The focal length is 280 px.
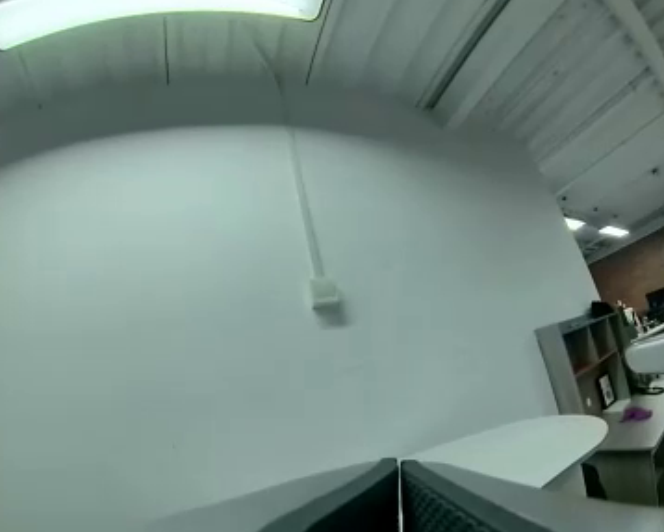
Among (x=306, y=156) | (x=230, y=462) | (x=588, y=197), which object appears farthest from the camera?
(x=588, y=197)

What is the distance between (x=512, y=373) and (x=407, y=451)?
551mm

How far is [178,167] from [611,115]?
8.934ft

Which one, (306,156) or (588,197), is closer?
(306,156)

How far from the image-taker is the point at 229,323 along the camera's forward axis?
75.3cm

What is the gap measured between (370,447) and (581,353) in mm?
1143

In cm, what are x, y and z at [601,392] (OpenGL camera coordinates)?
(140.7, -61.0, -93.9)

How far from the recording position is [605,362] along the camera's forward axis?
3.355 ft

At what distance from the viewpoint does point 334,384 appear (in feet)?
2.418

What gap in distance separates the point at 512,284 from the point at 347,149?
93.5cm

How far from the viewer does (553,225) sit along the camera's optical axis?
142.2 centimetres

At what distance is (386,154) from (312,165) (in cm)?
36.4

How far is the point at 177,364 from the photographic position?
0.670 metres

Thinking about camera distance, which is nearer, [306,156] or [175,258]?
[175,258]

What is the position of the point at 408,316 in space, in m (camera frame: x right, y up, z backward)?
(0.254, -0.163, -0.895)

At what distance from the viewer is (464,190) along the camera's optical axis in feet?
4.221

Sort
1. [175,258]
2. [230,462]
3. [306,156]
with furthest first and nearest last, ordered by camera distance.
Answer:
[306,156], [175,258], [230,462]

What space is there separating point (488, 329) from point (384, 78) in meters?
1.341

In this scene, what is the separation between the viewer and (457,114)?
139.1 centimetres

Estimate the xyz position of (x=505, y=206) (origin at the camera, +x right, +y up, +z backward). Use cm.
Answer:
(90.0, 35.6, -132.9)

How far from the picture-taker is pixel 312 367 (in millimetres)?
746

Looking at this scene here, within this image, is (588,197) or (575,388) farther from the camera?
(588,197)

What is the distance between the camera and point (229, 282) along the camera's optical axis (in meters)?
0.809
